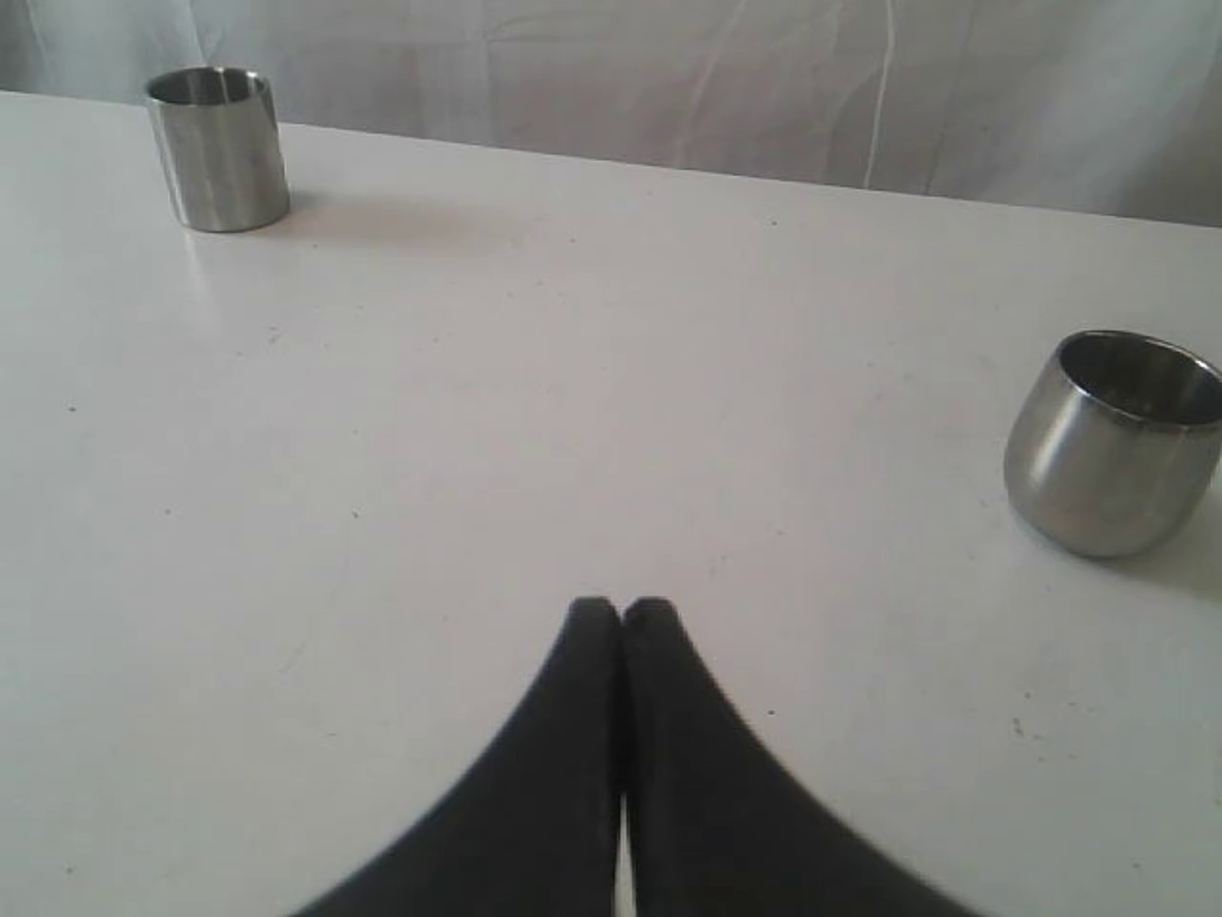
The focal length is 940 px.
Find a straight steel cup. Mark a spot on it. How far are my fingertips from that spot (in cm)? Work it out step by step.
Where the fingertips would meet: pixel (621, 666), depth ≈ 12.0 cm
Straight steel cup: pixel (220, 146), depth ≈ 56.8 cm
Forward = object depth - fingertip depth = 56.8 - 12.0 = 44.8 cm
Right of the fingertips ≈ -23.4 cm
Down from the fingertips ≈ -19.3 cm
Total distance = √(forward² + right² + down²) = √(44.8² + (-23.4)² + (-19.3)²) = 54.1 cm
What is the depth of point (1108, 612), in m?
0.372
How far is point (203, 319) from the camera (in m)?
0.510
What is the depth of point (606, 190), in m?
0.710
